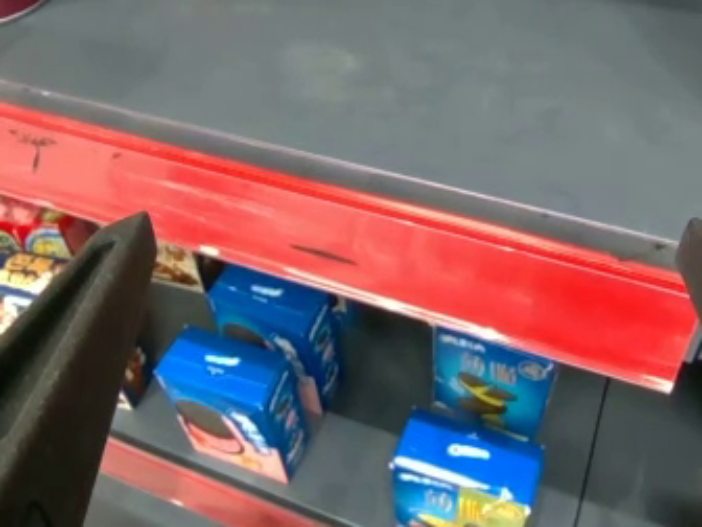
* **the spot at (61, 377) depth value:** 8.4 cm
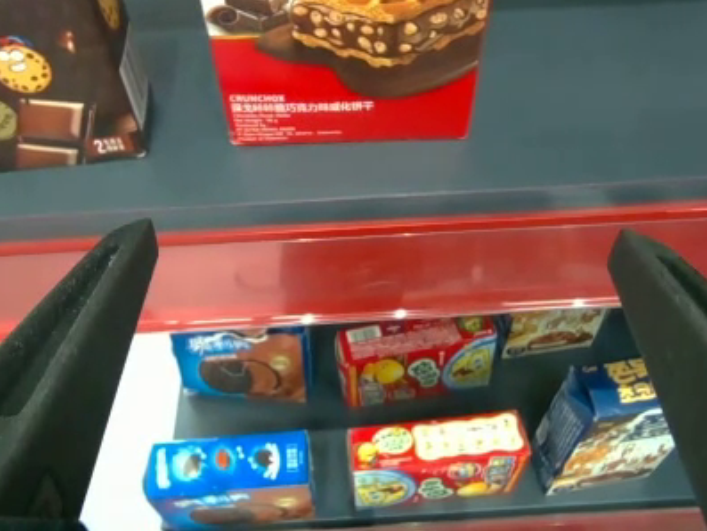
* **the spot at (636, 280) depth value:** 11.9 cm
